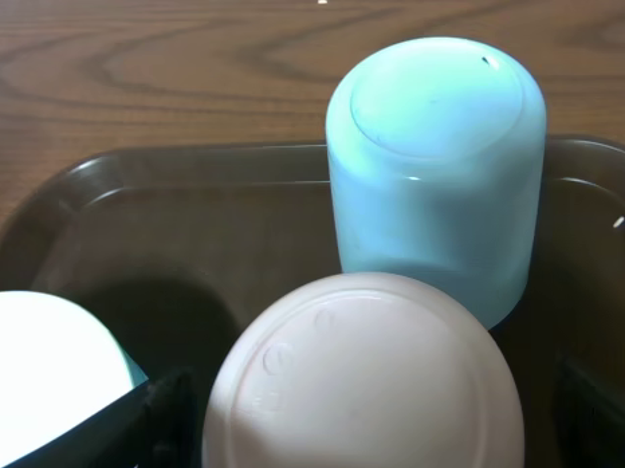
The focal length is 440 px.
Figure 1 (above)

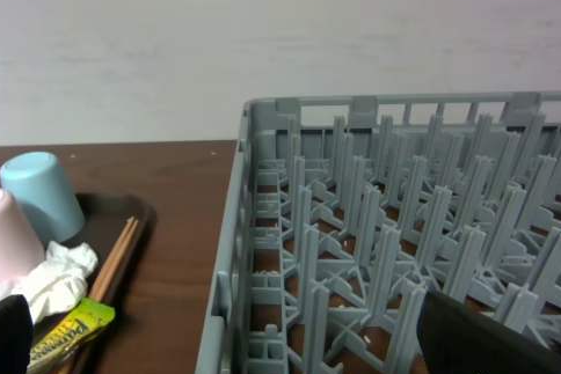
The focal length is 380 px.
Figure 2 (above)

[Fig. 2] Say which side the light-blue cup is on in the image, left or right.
left
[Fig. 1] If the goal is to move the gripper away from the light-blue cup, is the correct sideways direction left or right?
left
